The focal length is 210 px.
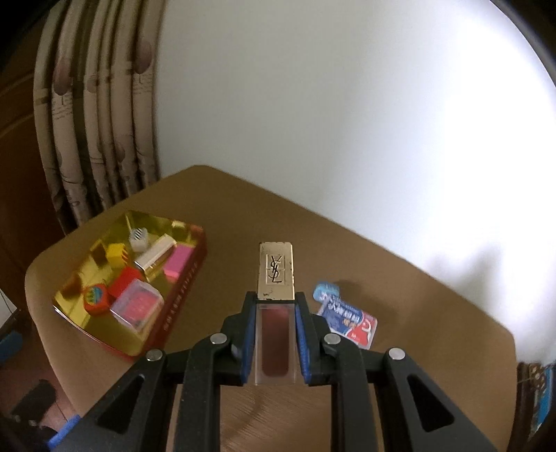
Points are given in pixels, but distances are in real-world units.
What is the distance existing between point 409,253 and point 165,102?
87.2 centimetres

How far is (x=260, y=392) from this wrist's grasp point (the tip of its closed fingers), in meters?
0.167

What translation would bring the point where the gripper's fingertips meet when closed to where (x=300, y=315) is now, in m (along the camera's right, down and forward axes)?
(0.011, -0.001, -0.033)

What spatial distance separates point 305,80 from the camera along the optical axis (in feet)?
1.131

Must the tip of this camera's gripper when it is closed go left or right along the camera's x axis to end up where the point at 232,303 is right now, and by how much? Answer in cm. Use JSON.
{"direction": "left", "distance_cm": 6.4}

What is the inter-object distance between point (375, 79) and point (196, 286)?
477 millimetres

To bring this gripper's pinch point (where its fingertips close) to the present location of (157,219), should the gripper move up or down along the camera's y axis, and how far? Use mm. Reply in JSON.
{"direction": "up", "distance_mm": 74}

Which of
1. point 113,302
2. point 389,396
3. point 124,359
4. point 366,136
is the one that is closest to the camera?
point 389,396

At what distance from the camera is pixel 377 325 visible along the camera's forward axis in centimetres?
30.1

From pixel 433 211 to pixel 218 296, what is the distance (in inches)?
17.01

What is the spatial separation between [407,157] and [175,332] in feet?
1.579

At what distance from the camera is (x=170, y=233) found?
1.143 ft

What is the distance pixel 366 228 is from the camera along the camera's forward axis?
0.455 meters

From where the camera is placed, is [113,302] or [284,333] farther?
[113,302]

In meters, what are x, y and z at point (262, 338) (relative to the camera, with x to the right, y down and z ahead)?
(-0.007, 0.051, 0.103)

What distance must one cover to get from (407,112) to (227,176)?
0.478 m

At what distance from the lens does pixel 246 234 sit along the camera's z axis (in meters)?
0.410

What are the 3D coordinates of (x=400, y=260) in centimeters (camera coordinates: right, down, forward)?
(28.4, 4.5, 42.8)

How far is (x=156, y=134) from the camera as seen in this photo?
0.666 meters

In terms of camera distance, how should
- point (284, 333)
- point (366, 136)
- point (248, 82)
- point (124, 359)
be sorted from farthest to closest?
1. point (248, 82)
2. point (366, 136)
3. point (124, 359)
4. point (284, 333)

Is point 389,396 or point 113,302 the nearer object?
point 389,396

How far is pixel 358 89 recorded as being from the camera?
1.004 feet

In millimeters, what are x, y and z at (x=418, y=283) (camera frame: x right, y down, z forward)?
(310, 93, 382)

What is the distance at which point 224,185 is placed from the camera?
531mm

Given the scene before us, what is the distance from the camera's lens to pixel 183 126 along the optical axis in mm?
579

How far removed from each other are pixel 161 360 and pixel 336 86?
1.510 ft

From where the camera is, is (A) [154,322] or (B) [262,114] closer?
(A) [154,322]
